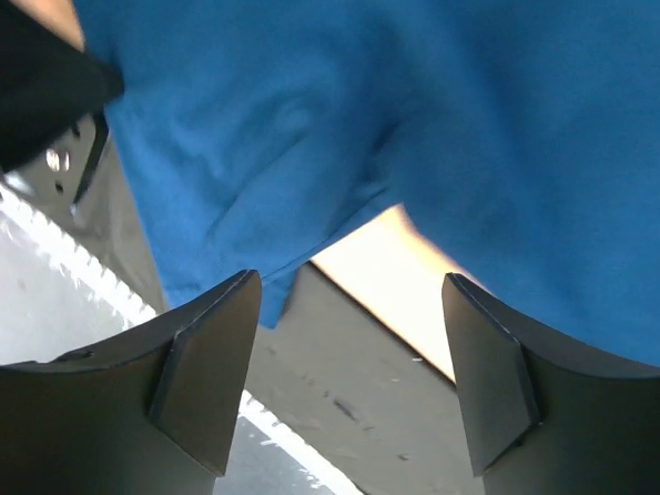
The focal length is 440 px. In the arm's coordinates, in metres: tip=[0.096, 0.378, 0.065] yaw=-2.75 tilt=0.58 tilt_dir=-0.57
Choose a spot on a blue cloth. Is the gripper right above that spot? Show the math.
Blue cloth: at (521, 101)
Spot straight below the gripper: (389, 228)
Offset right in the picture ≈ 0.047 m
Offset up in the picture ≈ 0.057 m
Picture right, in the arm's axes = (cos(yaw), sin(yaw)) = (cos(-2.75), sin(-2.75)) = (-0.924, -0.382)
Picture up, in the arm's axes = (-sin(yaw), cos(yaw)) = (0.382, -0.924)
Move = offset right · picture right + offset up · picture up = 0.047 · (-0.924, -0.382) + 0.057 · (0.382, -0.924) = (-0.022, -0.071) m
Goal = tip + move = (0.096, 0.378) + (-0.022, -0.071) = (0.074, 0.307) m
Length of the move = √((-0.022)² + (-0.071)²) = 0.074 m
Lined up (within 0.02 m)? 0.074 ≥ 0.02, so no
